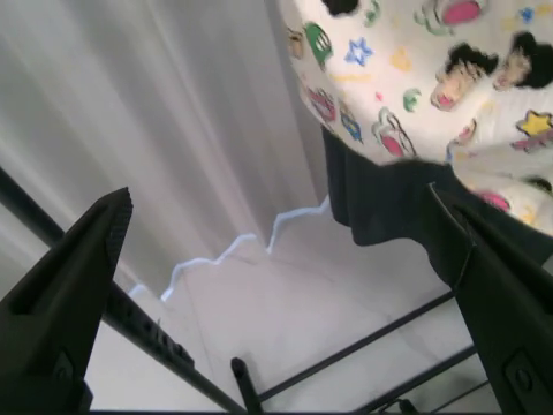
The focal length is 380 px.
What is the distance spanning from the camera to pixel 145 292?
1.32 meters

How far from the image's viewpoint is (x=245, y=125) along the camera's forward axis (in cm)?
106.8

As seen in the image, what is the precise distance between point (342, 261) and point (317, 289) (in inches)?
5.13

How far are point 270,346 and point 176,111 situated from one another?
2.362 feet

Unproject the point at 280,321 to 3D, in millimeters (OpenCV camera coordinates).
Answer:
(11, 352, 1158)

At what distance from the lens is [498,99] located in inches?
12.55

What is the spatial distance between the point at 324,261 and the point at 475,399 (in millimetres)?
540

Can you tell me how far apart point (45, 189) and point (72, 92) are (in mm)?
264

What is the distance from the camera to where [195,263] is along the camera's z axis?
1331mm

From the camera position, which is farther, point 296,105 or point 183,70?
point 296,105

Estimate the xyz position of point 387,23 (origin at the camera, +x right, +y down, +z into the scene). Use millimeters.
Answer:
(99, -164, 344)

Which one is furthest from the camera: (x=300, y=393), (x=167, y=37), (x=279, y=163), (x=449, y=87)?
(x=279, y=163)

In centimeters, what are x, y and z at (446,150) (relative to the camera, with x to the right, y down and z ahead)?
(15.3, -5.1, 35.2)

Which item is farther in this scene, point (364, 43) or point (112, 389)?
point (112, 389)

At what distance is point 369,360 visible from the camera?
1.02 metres

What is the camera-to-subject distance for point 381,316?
1.09m

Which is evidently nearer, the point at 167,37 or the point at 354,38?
the point at 354,38

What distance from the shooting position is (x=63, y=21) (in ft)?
2.35

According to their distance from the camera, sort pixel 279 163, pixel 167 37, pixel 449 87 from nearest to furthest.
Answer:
pixel 449 87 → pixel 167 37 → pixel 279 163

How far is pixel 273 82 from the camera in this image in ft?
3.34

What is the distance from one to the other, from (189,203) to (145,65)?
1.465 ft

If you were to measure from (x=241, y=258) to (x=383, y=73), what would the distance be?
104.9 centimetres

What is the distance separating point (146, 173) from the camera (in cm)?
102.7
